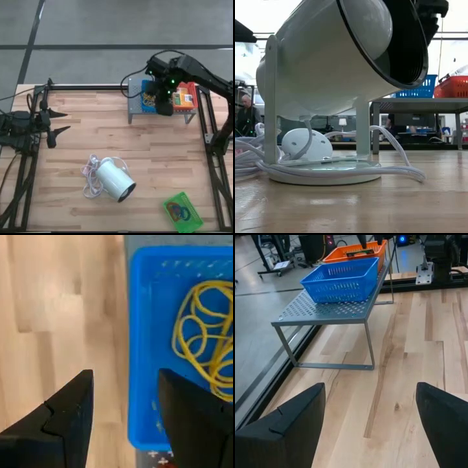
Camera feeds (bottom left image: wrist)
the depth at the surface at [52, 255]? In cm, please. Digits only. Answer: 32.1
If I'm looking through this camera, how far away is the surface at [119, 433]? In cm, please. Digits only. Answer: 36.1
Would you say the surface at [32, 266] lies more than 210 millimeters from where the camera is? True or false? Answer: True
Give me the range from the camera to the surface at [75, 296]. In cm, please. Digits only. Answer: 33.0
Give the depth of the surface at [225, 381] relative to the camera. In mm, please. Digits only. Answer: 206
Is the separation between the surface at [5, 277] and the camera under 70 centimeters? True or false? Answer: True
